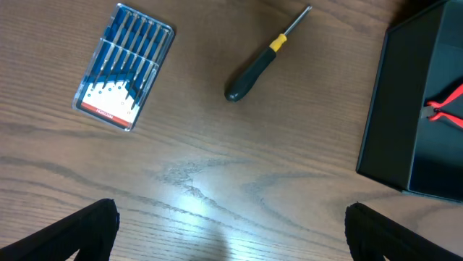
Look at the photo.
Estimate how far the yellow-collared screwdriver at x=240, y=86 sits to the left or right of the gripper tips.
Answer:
0.9 cm to the right or so.
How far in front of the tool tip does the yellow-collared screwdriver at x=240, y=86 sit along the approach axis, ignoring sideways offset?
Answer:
19.1 cm.
